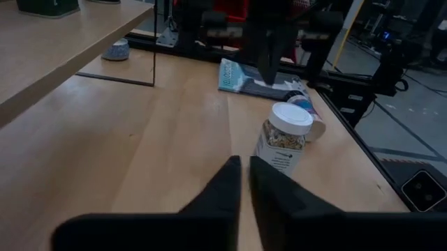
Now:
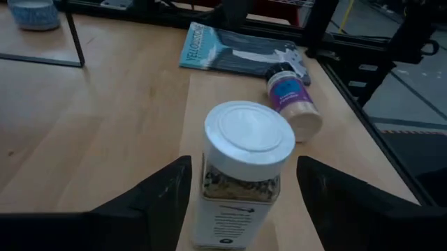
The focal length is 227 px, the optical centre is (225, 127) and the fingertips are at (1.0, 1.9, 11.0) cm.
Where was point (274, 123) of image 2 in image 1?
[303, 113]
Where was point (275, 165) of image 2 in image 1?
[305, 127]
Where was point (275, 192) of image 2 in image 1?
[302, 145]
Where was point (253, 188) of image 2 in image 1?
[293, 141]
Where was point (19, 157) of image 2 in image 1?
[137, 138]
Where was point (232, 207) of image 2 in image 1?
[281, 153]
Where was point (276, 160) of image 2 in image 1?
[305, 124]
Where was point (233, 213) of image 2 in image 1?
[281, 157]
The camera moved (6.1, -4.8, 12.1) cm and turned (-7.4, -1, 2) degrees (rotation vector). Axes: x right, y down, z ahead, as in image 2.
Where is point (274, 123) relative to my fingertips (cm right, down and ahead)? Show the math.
Match in image 1: (303, 113)
Lens distortion: small
With the camera's turn undone = (303, 113) rotated by (7.4, 1, -2) degrees = (308, 80)
Parallax in y = 80 - 123 = -43 px
Pixels from centre = 80 - 127 = -47 px
Depth = (focal length × move down - pixels from centre × move ahead) / parallax = (227 × (-4.8) - (-47) × 12.1) / (-43) = (-1089.6 - (-568.7)) / (-43) = -520.9 / (-43) = 12.1 cm
Right of the camera = (x - centre x) × depth / focal length = (274 - 225) × 12.1 / 227 = 2.6 cm
Down from the camera = (y - centre y) × depth / focal length = (123 - 127) × 12.1 / 227 = -0.2 cm
Offset = (right, down, depth) - fingertips = (2.6, -0.2, 12.1) - (1.0, 1.9, 11.0) = (1.6, -2.1, 1.1) cm
If I closed now, would that point be between the fingertips? no
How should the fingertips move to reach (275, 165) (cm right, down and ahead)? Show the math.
Match in image 1: (305, 127)
Lens distortion: small
With the camera's turn undone = (305, 127) rotated by (7.4, 1, -2) degrees = (310, 95)
Parallax in y = 95 - 165 = -70 px
Pixels from centre = 95 - 127 = -32 px
Depth = (focal length × move down - pixels from centre × move ahead) / parallax = (227 × (-4.8) - (-32) × 12.1) / (-70) = (-1089.6 - (-387.2)) / (-70) = -702.4 / (-70) = 10.0 cm
Right of the camera = (x - centre x) × depth / focal length = (275 - 225) × 10.0 / 227 = 2.2 cm
Down from the camera = (y - centre y) × depth / focal length = (165 - 127) × 10.0 / 227 = 1.7 cm
Offset = (right, down, depth) - fingertips = (2.2, 1.7, 10.0) - (1.0, 1.9, 11.0) = (1.2, -0.2, -1.0) cm
If I closed now, would that point be between the fingertips? yes
